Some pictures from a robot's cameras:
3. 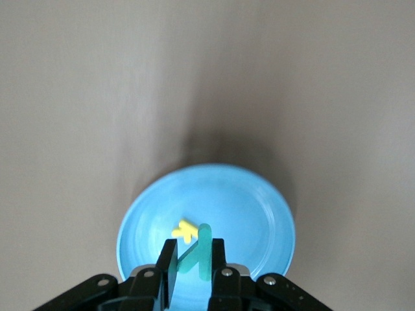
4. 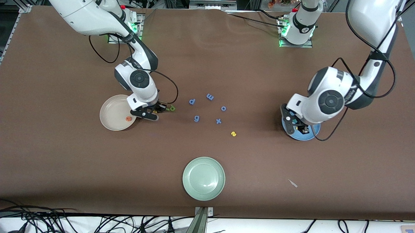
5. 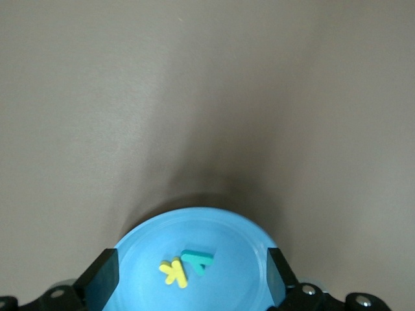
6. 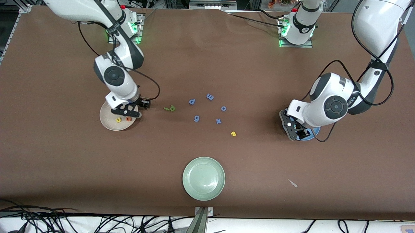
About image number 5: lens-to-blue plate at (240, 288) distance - 27.9 centimetres
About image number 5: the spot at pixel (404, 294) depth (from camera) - 31.8 centimetres
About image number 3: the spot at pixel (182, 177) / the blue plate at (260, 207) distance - 9.6 centimetres
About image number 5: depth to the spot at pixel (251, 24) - 25.0 centimetres
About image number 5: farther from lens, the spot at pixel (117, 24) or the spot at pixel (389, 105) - The spot at pixel (389, 105)
